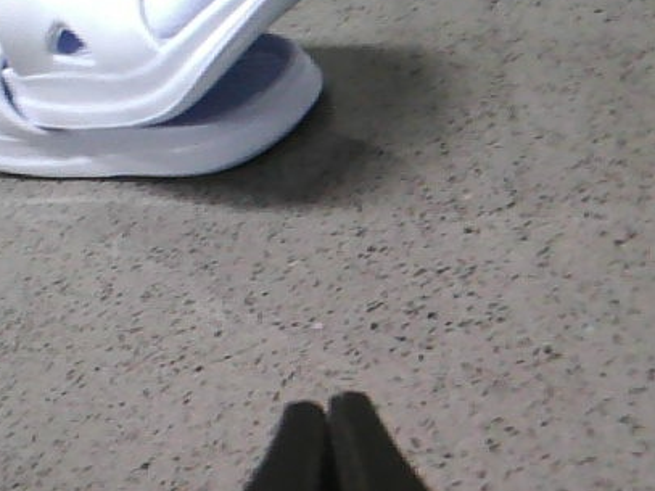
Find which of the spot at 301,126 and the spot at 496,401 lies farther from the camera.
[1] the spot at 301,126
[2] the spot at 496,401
[1] the spot at 301,126
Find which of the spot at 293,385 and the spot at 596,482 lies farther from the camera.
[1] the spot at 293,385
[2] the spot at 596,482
[1] the spot at 293,385
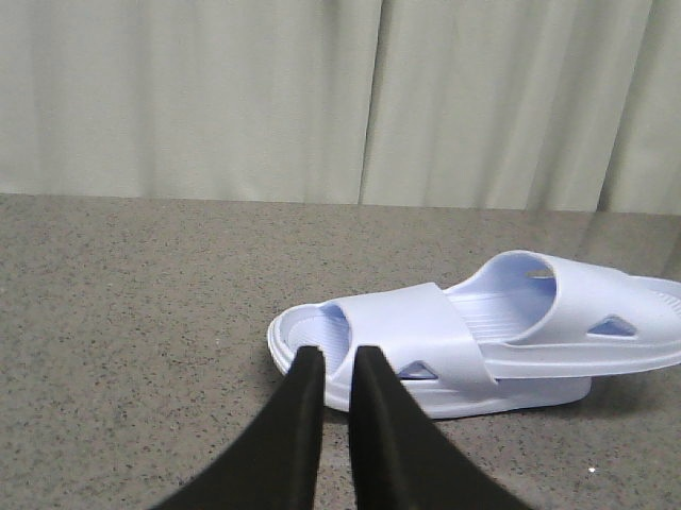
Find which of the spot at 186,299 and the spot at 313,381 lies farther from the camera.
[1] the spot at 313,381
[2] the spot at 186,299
[2] the spot at 186,299
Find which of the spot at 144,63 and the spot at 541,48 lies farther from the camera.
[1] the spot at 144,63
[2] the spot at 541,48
[2] the spot at 541,48
